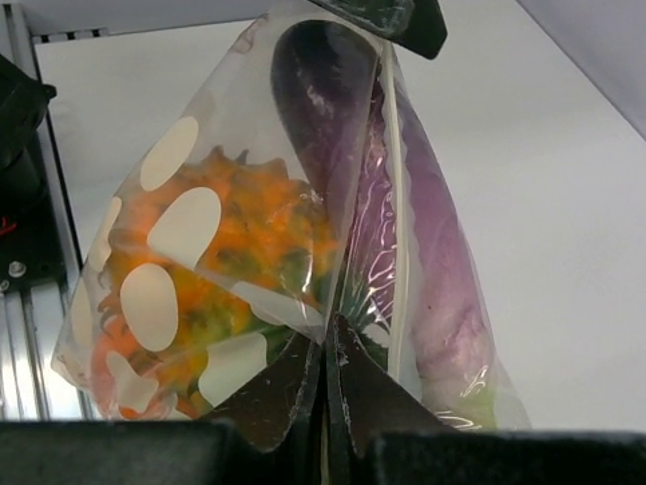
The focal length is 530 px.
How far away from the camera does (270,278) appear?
0.469 ft

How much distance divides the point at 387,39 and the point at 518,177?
504 mm

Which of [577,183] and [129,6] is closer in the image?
[577,183]

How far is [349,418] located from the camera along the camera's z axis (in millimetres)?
77

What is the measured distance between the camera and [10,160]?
405 mm

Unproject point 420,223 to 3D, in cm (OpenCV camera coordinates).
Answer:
(3.1, -0.6, 16.6)

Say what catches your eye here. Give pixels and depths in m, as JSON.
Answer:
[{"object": "dark purple eggplant", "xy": [312, 102], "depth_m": 0.162}, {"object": "pineapple", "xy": [225, 226], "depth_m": 0.153}]

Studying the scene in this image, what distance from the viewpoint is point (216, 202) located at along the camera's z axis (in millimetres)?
157

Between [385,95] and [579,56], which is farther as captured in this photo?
[579,56]

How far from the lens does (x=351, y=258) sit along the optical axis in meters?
0.149

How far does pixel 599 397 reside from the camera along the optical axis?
469 mm

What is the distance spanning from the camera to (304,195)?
0.497 feet

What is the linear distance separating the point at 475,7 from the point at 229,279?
81.1 centimetres

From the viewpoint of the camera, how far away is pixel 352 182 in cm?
15.3

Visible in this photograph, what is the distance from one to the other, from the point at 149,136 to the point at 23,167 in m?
0.146

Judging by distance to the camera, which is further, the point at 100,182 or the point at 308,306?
the point at 100,182

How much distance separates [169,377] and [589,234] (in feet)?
1.792

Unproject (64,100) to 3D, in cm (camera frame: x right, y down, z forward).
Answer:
(-28.1, -15.5, 57.9)
